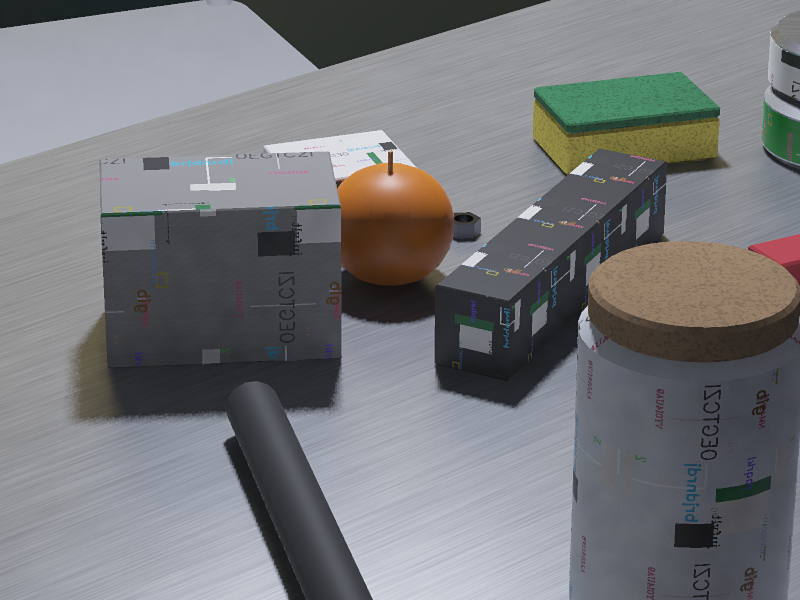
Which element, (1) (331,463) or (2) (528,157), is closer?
(1) (331,463)

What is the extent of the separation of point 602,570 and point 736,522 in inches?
2.35

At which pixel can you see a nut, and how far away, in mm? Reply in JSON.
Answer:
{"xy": [466, 225], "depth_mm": 1488}

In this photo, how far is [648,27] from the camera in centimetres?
178.6

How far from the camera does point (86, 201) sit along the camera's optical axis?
153.4 centimetres

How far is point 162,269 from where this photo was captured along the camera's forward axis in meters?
1.333

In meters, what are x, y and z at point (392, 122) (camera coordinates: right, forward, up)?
(-0.004, 1.640, 0.104)

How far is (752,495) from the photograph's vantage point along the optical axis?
109.0 cm

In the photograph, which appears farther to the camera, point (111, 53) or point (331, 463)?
point (111, 53)

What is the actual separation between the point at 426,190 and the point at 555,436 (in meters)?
0.178

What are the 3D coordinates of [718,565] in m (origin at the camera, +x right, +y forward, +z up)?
(0.125, 1.098, -0.104)

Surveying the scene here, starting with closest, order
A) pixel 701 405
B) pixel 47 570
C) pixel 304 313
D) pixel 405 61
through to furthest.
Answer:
1. pixel 701 405
2. pixel 47 570
3. pixel 304 313
4. pixel 405 61

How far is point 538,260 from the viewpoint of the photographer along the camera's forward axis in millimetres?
1365

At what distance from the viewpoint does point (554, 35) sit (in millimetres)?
1772

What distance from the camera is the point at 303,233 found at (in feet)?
4.372

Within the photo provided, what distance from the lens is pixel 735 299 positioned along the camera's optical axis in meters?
1.080

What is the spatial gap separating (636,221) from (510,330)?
15.2 cm

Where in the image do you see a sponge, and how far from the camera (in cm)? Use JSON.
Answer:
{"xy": [626, 119], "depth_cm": 156.2}

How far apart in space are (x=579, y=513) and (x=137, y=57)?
192.7 cm
